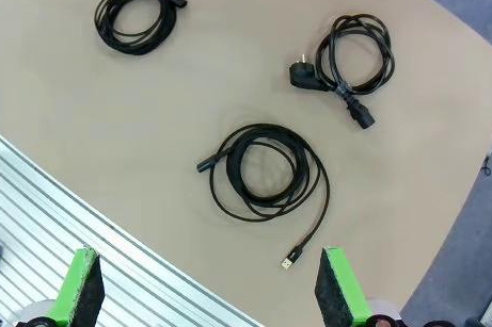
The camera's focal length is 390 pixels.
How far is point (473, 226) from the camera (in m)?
1.29
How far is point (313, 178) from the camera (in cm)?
53.9
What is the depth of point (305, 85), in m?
0.53
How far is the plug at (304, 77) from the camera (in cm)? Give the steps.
Physical size ≈ 4.7 cm
Endpoints: (294, 63), (313, 90)
Size in the image = sqrt((313 - 294)^2 + (90 - 63)^2) = 33 px
Distance = focal length * physical size / size in the image = 390 * 4.7 / 33 = 55.5 cm
